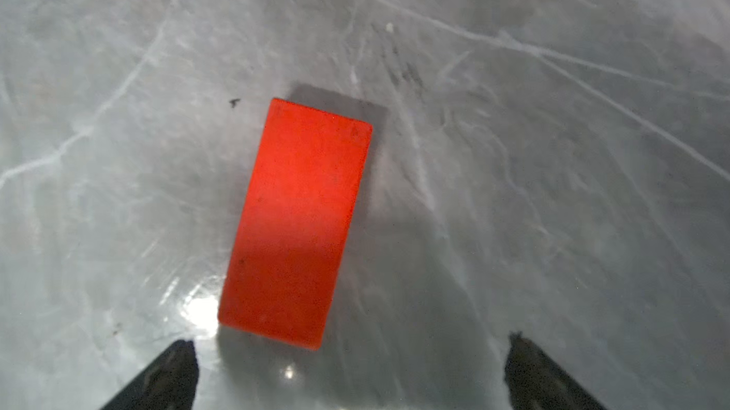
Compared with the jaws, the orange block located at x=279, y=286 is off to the left.
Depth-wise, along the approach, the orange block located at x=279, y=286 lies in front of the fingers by 7 mm.
